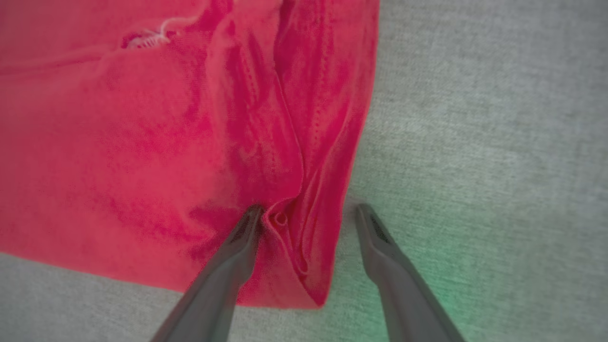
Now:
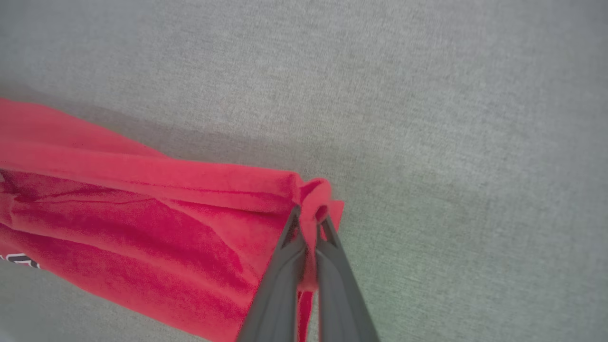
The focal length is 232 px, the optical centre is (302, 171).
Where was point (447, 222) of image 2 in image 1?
[510, 186]
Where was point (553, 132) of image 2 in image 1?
out of view
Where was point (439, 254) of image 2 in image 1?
[499, 239]
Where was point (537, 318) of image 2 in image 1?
out of view
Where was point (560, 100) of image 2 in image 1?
out of view
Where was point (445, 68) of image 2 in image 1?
out of view
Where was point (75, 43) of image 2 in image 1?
out of view
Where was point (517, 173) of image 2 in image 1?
out of view
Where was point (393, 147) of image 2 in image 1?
[411, 70]
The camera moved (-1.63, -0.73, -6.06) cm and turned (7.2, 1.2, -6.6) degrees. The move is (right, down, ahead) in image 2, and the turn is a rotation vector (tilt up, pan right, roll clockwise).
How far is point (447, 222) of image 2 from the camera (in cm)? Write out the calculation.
Match in image 1: (510, 186)
Lens distortion: too large to triangulate
Depth by eye: about 14.6 cm
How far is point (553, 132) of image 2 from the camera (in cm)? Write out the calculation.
Match in image 1: out of view, so can't triangulate
Depth by eye: about 14.7 cm
